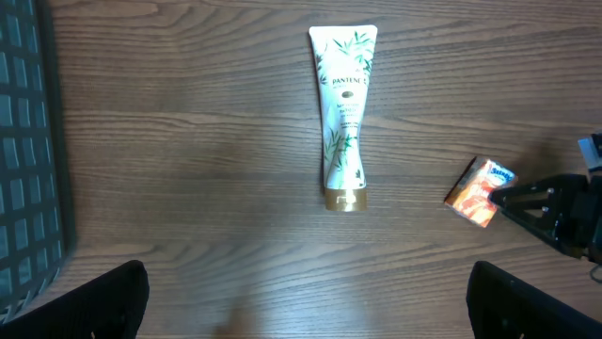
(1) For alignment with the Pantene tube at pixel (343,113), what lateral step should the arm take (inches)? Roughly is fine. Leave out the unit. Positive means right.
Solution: 2
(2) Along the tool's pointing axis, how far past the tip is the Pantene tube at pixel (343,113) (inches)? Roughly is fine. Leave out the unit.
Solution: 10
